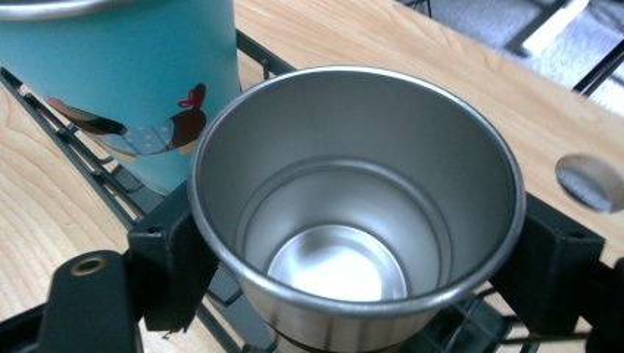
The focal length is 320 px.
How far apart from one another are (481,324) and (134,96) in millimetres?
166

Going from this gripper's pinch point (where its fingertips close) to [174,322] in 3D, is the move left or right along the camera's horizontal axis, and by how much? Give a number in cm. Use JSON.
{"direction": "left", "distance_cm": 3.9}

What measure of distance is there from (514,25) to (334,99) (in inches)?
64.74

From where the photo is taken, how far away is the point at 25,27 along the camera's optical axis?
6.8cm

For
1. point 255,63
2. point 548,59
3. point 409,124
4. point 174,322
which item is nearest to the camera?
point 174,322

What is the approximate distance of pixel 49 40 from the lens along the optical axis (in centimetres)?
7.2

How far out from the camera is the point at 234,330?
0.547 ft

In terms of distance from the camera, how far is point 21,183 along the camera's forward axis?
223 millimetres

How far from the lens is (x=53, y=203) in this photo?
0.215m

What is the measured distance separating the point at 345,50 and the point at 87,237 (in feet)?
0.838

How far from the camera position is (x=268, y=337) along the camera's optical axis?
162 mm

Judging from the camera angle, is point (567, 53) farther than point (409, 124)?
Yes

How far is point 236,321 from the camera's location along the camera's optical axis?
6.57 inches

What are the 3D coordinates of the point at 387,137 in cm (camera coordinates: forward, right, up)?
(10.4, 2.5, 1.3)

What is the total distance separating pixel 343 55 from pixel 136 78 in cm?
24.0

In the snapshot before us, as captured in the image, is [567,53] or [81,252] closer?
[81,252]

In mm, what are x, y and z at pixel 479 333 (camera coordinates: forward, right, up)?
(143, 75, -71)

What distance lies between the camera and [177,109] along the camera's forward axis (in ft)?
0.350

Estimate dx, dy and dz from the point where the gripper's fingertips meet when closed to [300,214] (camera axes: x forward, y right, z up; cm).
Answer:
(1.7, -1.3, -0.9)

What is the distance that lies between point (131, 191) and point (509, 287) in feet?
0.677

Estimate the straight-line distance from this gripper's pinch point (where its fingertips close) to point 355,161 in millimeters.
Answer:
15

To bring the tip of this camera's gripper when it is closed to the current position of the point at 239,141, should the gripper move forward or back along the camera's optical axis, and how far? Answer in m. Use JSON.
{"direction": "back", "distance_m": 0.023}

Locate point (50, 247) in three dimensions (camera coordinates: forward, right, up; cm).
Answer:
(20.0, -16.4, -4.5)

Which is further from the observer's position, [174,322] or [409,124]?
[409,124]

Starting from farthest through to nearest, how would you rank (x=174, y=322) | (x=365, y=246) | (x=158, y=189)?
(x=158, y=189) → (x=365, y=246) → (x=174, y=322)

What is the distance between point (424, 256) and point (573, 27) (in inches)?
69.65

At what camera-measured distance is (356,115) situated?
10.2 centimetres
